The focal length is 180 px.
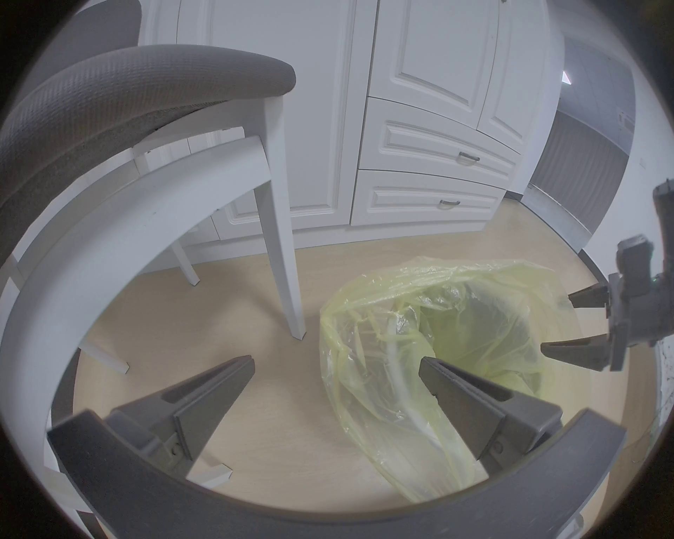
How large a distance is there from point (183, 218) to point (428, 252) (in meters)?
0.718

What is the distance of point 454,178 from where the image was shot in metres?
0.529

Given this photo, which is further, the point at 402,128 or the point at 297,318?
the point at 402,128

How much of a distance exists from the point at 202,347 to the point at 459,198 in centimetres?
96.2

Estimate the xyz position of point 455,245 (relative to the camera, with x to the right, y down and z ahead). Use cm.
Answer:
(51.7, -10.8, 70.5)

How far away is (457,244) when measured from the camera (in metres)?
0.715

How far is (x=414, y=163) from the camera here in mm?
462

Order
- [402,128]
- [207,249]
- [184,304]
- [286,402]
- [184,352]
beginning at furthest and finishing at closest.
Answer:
1. [207,249]
2. [184,304]
3. [402,128]
4. [184,352]
5. [286,402]

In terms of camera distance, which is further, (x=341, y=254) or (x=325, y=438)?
(x=341, y=254)

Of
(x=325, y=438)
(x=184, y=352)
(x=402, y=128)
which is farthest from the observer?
(x=402, y=128)

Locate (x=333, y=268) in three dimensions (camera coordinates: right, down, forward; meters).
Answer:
(-0.010, -0.004, 0.556)

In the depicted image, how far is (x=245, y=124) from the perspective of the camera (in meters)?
0.110

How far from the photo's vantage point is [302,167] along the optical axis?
406 millimetres

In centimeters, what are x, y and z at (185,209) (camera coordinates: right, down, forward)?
(-8.4, -3.4, 8.1)

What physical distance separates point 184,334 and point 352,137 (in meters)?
0.642

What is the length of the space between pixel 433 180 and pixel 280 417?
75.6 centimetres

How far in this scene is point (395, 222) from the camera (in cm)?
61.7

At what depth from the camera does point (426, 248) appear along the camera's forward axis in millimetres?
667

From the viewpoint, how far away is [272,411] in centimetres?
28.4

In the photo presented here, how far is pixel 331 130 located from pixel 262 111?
0.327 m

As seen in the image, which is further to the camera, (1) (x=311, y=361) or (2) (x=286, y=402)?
(1) (x=311, y=361)

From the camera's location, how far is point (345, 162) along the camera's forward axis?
424 mm

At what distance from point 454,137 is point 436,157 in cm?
8.9
